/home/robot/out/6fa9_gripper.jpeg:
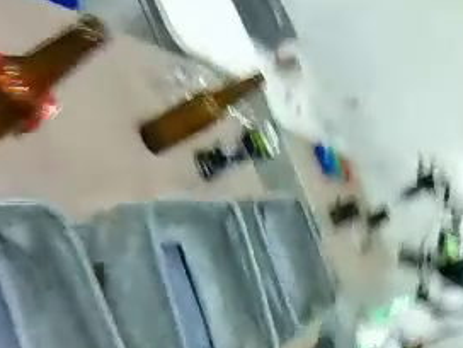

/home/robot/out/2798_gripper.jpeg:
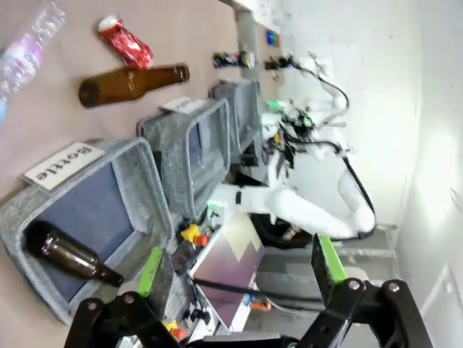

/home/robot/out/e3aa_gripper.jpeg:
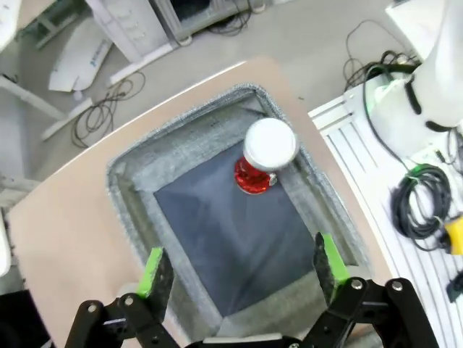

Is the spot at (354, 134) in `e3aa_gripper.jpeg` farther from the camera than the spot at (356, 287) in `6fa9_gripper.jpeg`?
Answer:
no
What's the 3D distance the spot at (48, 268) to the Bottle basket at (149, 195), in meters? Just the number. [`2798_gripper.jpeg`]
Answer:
0.24
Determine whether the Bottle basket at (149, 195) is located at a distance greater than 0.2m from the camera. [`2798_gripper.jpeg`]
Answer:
yes
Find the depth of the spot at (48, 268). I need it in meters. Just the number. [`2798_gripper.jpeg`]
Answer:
0.31
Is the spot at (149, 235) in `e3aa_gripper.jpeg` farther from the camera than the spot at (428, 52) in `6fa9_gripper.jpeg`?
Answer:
no
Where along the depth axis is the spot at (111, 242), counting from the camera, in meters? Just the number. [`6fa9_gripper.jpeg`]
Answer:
0.55
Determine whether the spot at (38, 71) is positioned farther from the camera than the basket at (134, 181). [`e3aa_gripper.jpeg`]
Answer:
yes
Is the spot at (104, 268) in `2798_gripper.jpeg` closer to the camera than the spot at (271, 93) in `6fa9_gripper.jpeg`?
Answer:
yes
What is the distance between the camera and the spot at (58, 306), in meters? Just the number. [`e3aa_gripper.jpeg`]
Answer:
0.35
